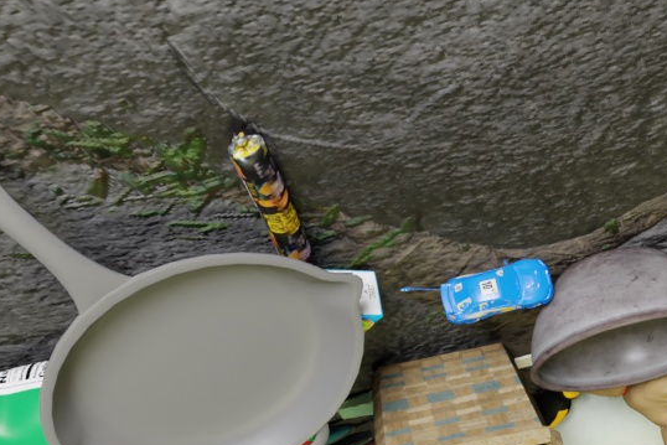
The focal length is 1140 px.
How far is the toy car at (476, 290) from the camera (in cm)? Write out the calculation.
Opposite edges: (404, 291), (540, 260)
Real size across the line of sight ≈ 9.2 cm
Size in the image = √((540 - 404)² + (291 - 260)²) = 139 px
Depth = focal length · real size / size in the image = 1140 · 9.2 / 139 = 75.5 cm
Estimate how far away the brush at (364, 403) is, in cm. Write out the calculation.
Opposite edges: (336, 413), (530, 354)
Real size across the line of sight ≈ 17.2 cm
Size in the image = √((530 - 336)² + (413 - 354)²) = 203 px
Depth = focal length · real size / size in the image = 1140 · 17.2 / 203 = 96.6 cm
